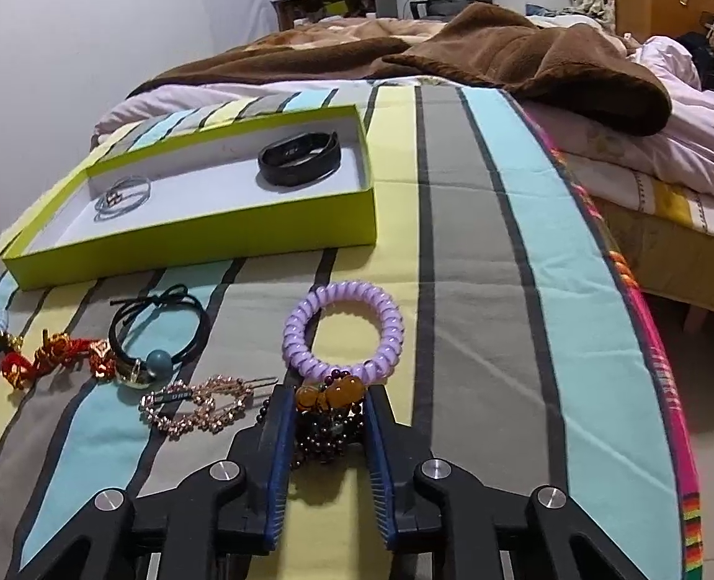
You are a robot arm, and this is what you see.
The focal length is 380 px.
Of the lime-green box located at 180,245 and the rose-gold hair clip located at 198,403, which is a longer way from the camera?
the lime-green box

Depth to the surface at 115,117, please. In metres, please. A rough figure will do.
0.67 m

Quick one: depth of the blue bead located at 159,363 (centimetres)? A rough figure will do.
15 cm

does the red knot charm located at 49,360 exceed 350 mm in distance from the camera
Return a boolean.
false

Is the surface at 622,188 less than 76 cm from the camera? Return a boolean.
true

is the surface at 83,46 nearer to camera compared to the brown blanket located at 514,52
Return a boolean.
false

